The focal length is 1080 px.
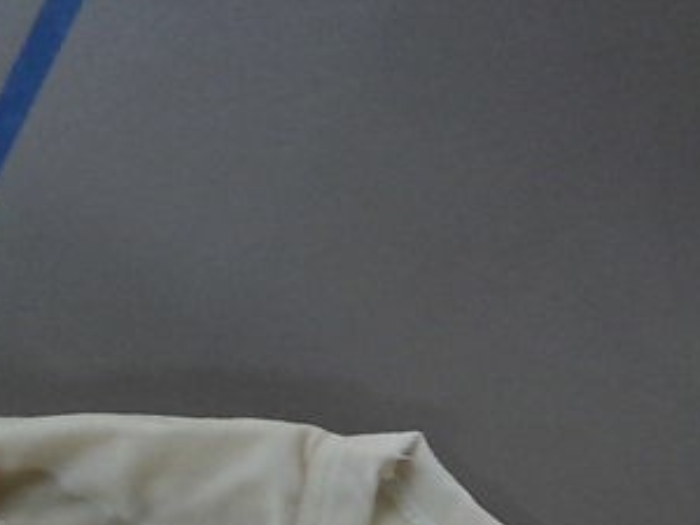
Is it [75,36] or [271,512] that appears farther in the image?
[75,36]

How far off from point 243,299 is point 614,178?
9.8cm

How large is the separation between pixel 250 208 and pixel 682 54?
11.3 cm

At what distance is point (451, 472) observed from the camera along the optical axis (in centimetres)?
27.5

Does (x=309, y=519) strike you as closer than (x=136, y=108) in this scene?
Yes

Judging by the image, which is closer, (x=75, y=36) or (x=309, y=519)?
(x=309, y=519)

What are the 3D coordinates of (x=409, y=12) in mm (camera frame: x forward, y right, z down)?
(286, 15, -63)

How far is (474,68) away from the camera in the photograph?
0.28 meters

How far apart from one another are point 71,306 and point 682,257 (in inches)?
6.23

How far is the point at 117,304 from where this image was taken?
287 millimetres

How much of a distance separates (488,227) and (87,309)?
0.11 meters

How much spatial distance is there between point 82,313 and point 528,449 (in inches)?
4.84

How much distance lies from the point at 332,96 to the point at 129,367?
0.293 ft

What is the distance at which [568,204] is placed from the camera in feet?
0.91

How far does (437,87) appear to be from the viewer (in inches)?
11.17

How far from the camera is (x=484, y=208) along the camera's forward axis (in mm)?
280

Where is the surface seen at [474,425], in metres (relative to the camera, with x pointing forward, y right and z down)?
(0.276, 0.032, 0.042)

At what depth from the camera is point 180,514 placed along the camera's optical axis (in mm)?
274

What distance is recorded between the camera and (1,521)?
0.910 feet

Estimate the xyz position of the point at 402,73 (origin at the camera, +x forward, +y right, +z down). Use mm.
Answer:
(285, 13, -48)

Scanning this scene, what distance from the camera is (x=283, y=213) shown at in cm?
28.4
